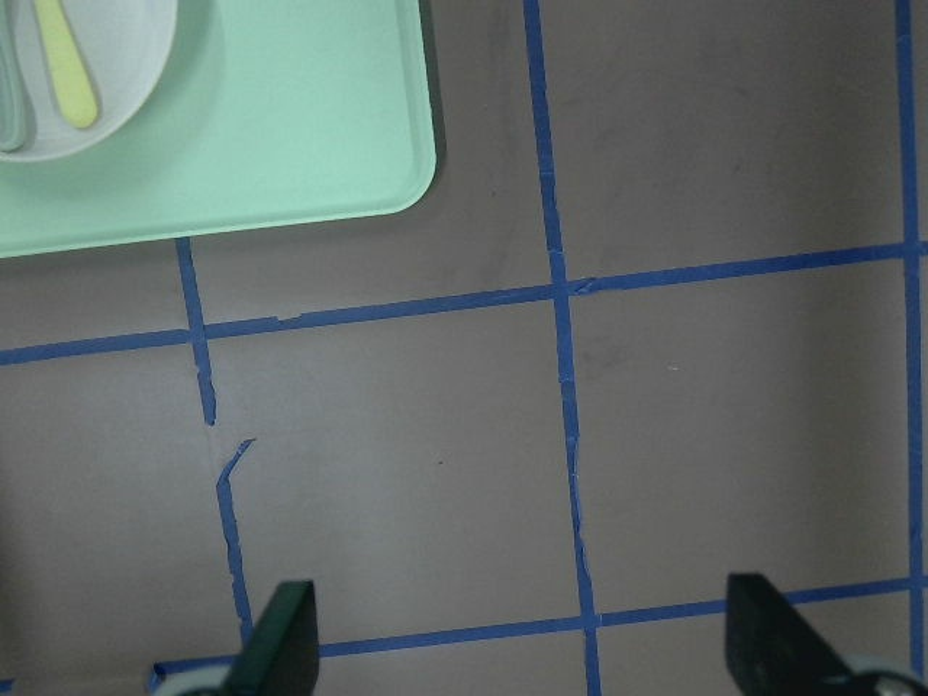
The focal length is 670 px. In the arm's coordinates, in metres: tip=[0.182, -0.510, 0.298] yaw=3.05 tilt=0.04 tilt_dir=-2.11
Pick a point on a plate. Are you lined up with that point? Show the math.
Plate: pixel (123, 36)
Going straight down, the gripper lands at: (481, 403)
Gap right in the picture ≈ -0.220 m
Gap up in the picture ≈ 0.240 m
Picture right, in the arm's axes = (cos(yaw), sin(yaw)) = (cos(3.05), sin(3.05)) = (-0.996, 0.091)
Picture up, in the arm's axes = (-sin(yaw), cos(yaw)) = (-0.091, -0.996)
Move = gap right × picture right + gap up × picture up = -0.220 × (-0.996, 0.091) + 0.240 × (-0.091, -0.996) = (0.197, -0.259) m
New position = tip + move = (0.182, -0.510) + (0.197, -0.259) = (0.379, -0.769) m
Distance to move = √(0.197² + (-0.259)²) = 0.325 m
Lined up (within 0.02 m)? 0.325 ≥ 0.02, so no
